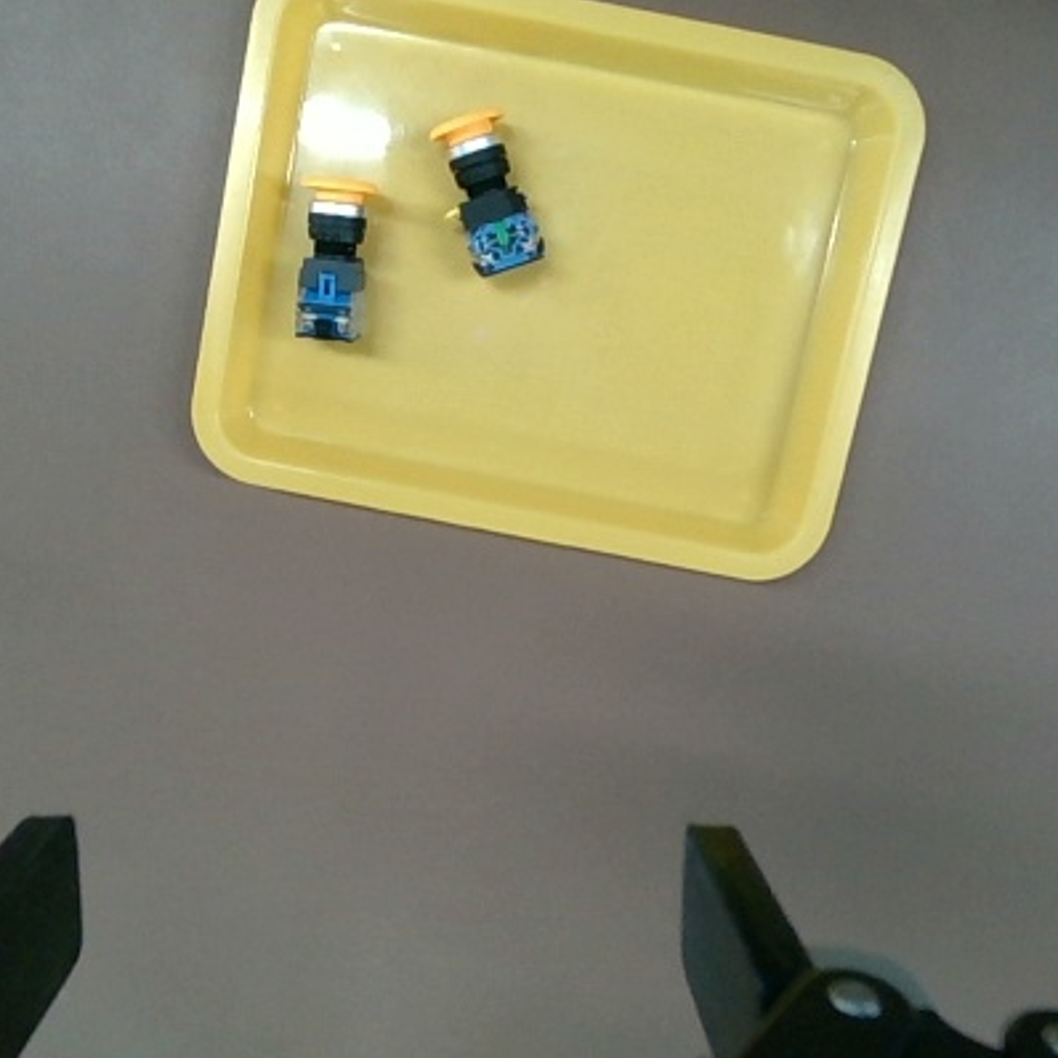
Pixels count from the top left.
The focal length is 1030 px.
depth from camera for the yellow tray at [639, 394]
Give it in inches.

around 21.5 in

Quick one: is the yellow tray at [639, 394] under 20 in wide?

yep

